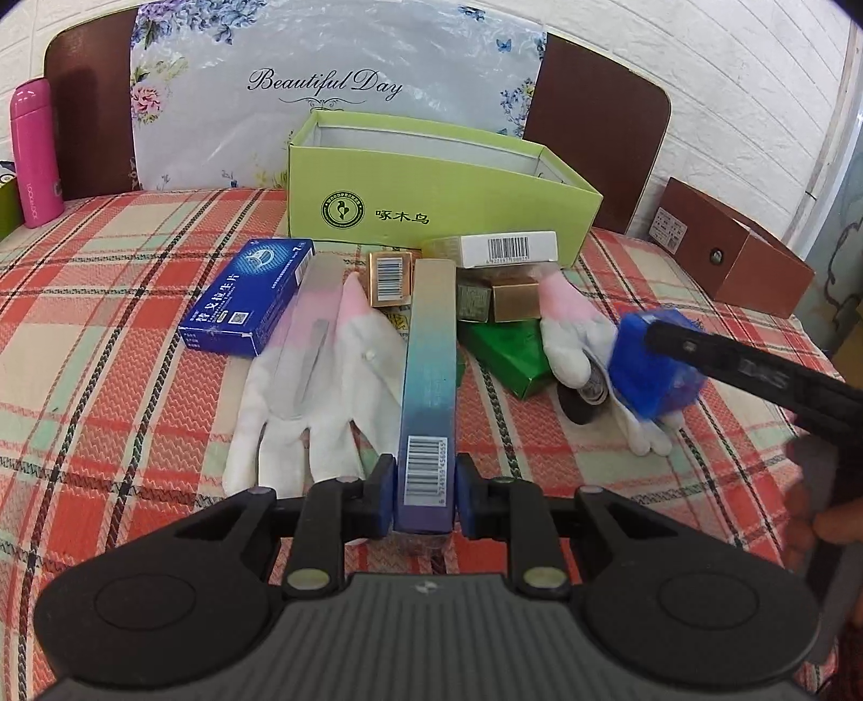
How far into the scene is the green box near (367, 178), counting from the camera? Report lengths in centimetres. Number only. 29.5
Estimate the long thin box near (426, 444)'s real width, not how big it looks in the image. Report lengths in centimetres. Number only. 1.9
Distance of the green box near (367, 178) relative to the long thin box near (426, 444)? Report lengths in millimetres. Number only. 241
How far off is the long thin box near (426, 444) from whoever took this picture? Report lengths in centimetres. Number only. 13.7
